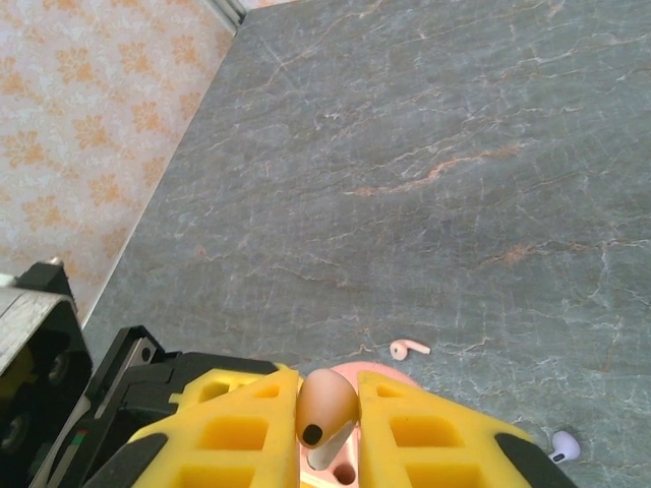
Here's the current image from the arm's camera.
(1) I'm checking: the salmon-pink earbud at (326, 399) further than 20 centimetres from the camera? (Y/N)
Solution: N.
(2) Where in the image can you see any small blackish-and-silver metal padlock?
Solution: Not in the image.
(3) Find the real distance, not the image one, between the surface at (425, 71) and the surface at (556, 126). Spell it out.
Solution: Sixteen centimetres.
